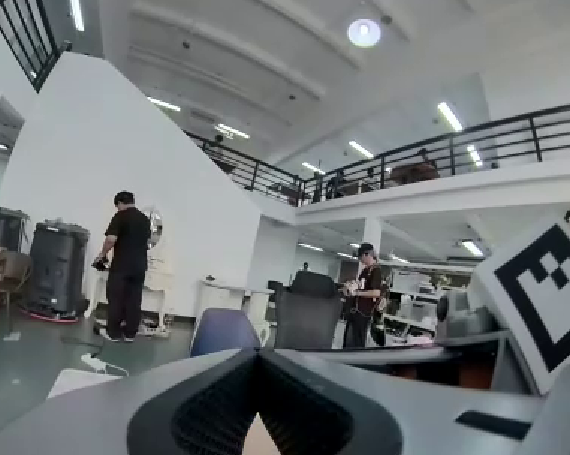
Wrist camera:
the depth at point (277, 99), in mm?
The depth is 6026 mm.

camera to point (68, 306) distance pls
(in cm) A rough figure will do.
Maybe 156 cm.

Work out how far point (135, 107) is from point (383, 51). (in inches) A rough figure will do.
Looks like 203 in.

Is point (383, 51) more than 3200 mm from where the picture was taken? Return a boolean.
true

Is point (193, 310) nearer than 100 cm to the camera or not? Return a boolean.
false

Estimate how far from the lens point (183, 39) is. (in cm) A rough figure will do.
Roughly 410 cm from the viewpoint.

